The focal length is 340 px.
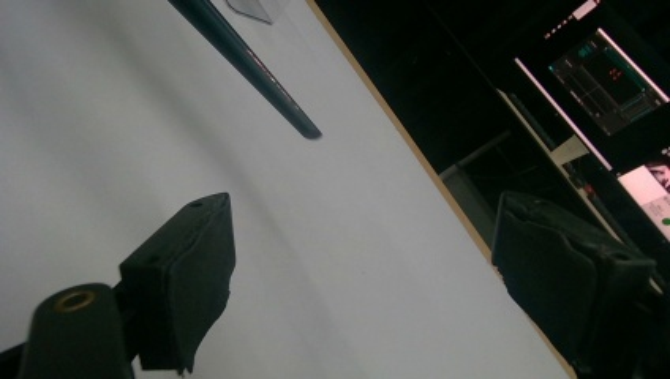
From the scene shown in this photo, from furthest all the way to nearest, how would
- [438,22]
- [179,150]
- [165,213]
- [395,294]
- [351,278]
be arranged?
[438,22] → [395,294] → [351,278] → [179,150] → [165,213]

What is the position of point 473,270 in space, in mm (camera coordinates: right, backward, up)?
(151, -373, -89)

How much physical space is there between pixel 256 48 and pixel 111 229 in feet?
0.752

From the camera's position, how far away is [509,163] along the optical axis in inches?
62.72

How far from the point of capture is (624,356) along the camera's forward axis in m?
0.064

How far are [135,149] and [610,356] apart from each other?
0.191 meters

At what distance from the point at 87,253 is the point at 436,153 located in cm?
173.4

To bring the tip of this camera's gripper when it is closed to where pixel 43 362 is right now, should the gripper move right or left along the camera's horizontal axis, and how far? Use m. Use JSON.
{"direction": "left", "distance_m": 0.048}

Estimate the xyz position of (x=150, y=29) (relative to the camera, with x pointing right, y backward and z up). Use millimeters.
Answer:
(-122, -227, 107)

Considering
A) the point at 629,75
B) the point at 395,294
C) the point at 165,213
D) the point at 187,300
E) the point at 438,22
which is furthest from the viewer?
the point at 629,75

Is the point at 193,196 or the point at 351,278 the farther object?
the point at 351,278

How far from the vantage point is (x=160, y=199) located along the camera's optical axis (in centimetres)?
16.3

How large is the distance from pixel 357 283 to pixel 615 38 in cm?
170.0

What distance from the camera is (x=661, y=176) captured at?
4.274ft

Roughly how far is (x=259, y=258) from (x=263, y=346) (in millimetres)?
45

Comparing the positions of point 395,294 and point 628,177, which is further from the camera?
point 628,177

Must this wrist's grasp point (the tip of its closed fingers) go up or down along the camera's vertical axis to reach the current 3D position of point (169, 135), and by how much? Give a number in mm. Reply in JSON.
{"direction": "up", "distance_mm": 37}

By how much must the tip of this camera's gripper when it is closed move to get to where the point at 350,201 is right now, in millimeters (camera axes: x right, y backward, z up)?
(4, -167, -3)

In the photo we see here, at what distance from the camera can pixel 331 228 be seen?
24.3 cm

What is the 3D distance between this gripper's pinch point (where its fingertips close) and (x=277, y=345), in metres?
0.093

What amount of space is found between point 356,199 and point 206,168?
0.133 m

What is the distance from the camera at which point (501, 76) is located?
183.8 centimetres

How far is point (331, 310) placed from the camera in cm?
20.1

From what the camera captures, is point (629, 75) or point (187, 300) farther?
point (629, 75)

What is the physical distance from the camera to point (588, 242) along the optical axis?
0.066 meters

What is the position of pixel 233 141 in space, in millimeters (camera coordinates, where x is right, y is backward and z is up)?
(-66, -222, 31)

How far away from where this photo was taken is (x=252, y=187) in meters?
0.211
